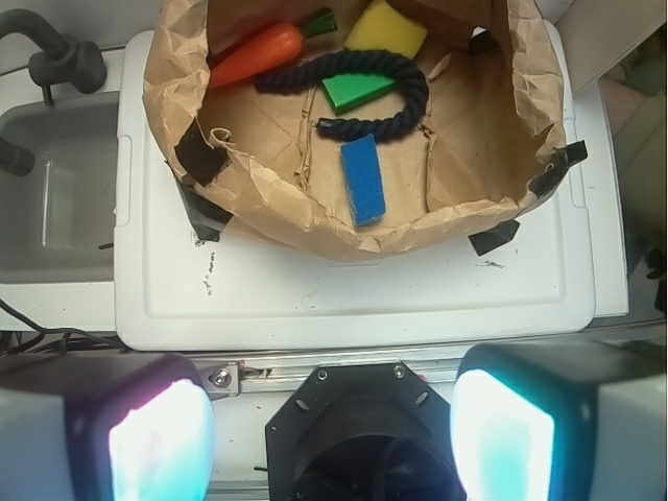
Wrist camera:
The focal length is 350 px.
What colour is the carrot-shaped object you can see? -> The carrot-shaped object is orange with a green top.
Need depth of the brown paper bag at x=251, y=204 from the camera. -> 18.0 centimetres
distance from camera to the blue sponge at x=362, y=177? -> 27.8 centimetres
How far is the brown paper bag at x=251, y=204 to the grey tub at x=52, y=187? -> 28.2 centimetres
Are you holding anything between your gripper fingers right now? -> No, there is nothing between my gripper fingers.
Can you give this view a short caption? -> Open paper bag with assorted objects inside
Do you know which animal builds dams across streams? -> Beavers build dams across streams.
